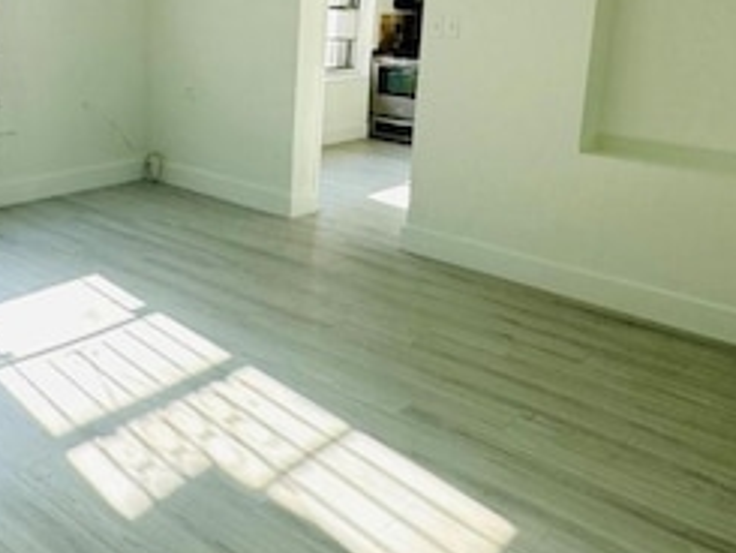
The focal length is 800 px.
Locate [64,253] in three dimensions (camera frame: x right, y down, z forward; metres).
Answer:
(-1.87, -0.14, 4.68)

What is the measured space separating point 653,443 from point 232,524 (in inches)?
65.4

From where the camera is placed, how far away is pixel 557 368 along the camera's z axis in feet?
12.4

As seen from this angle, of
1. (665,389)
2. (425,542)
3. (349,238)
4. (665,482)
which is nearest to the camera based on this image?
(425,542)

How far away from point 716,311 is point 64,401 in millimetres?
3197

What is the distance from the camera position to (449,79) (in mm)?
4898

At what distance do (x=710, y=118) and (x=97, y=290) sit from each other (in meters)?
3.39

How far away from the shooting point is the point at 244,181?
6.02 meters

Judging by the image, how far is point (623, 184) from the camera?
4.46m

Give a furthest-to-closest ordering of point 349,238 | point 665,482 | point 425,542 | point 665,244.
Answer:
point 349,238 > point 665,244 > point 665,482 > point 425,542

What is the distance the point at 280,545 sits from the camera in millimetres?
2406

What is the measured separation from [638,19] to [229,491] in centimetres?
343

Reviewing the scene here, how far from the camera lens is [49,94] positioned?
222 inches

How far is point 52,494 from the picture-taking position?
98.4 inches

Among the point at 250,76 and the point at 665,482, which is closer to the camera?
the point at 665,482

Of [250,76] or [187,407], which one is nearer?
[187,407]

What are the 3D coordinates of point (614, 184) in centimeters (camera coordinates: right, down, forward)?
(128, -50, 449)

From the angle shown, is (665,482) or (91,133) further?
(91,133)

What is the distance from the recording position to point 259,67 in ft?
18.6

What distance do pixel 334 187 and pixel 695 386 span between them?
3.78 meters

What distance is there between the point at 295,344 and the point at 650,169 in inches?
81.7

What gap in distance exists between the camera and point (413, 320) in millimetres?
4189

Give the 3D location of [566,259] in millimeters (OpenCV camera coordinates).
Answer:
(1083, -107, 4731)
